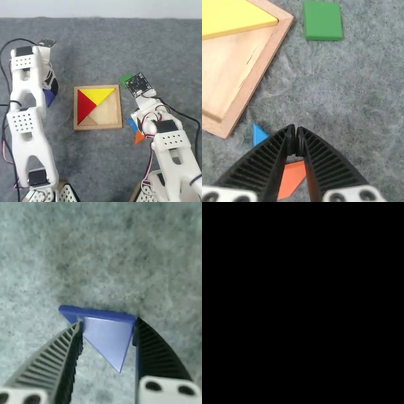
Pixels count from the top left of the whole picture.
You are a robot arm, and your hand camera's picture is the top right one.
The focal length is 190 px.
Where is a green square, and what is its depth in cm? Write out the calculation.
Position in the image: (322, 20)
Edge pixels: (303, 20), (341, 20)
Size in pixels = 341 - 303 = 38 px
True size ≈ 3.7 cm
Distance = focal length * true size / size in pixels = 190 * 3.7 / 38 = 18.5 cm
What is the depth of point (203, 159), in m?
0.154
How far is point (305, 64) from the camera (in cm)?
18.0
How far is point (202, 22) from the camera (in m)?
0.158
